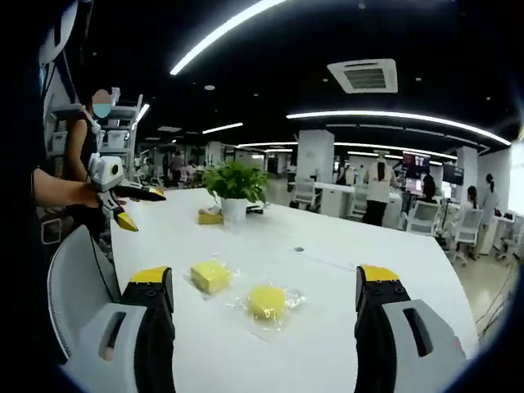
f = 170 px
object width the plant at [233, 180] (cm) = 18.9
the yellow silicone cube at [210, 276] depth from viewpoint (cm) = 36.7
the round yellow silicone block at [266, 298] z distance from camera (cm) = 31.3
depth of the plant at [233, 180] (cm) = 85.6
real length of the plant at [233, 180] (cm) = 35.2
